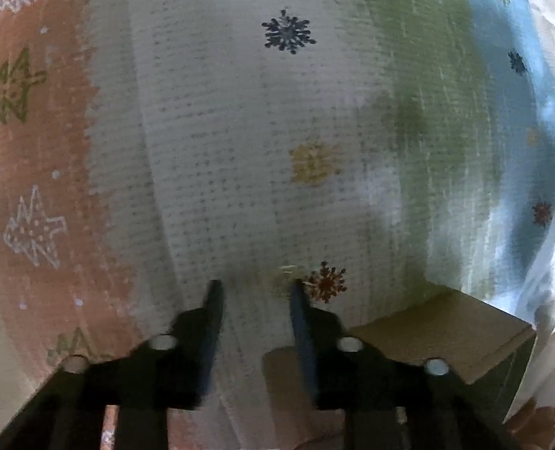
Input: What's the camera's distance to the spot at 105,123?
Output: Depth: 10.0 cm.
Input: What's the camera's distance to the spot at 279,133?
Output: 11.7 cm or so.
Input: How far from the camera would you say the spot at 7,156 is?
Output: Estimated at 8.9 cm.
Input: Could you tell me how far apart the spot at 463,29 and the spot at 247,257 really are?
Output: About 18.8 cm apart.
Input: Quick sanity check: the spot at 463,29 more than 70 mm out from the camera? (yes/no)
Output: yes
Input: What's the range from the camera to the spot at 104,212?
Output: Around 10.6 cm.
